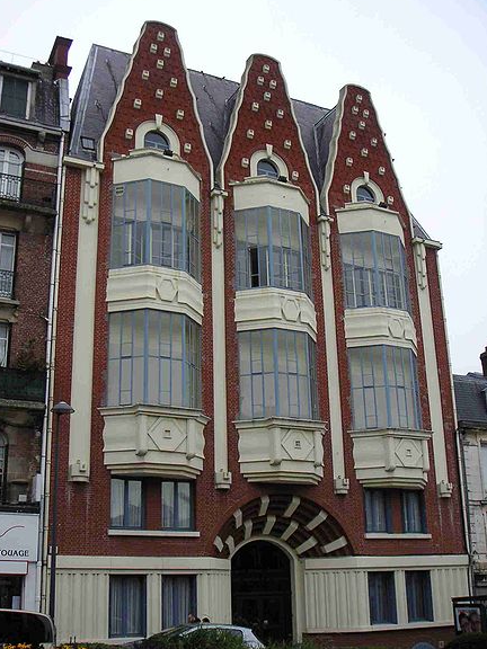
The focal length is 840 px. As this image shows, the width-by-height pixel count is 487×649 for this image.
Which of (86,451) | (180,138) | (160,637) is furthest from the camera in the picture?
(180,138)

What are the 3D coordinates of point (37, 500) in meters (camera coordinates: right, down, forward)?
(-5.69, 4.88, 23.32)

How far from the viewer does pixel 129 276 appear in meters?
26.5

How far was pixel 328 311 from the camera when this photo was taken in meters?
29.6

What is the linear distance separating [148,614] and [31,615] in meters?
7.01

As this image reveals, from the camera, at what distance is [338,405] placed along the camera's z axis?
93.5 ft

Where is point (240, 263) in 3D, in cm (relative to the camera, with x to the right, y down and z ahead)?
(-10, -210, 2882)

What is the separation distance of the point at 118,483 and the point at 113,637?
4250mm

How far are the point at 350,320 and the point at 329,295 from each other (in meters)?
1.13

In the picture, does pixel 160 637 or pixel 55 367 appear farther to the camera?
pixel 55 367

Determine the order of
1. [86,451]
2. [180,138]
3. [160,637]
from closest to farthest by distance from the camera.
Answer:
[160,637] < [86,451] < [180,138]

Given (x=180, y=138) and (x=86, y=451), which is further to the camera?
(x=180, y=138)

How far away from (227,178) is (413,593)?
15.6 m

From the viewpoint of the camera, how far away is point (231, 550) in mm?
26435

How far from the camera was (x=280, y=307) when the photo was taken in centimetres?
2794

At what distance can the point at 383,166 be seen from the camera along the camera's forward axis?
109 ft

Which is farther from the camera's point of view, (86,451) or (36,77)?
(36,77)

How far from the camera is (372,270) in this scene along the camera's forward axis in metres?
30.6

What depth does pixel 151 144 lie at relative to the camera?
29038 mm

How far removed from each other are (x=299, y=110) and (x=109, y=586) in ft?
71.5

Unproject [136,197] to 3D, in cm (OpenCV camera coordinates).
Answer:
(-348, -415, 2750)

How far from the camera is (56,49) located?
31.9m

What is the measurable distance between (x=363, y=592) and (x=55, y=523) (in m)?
11.0
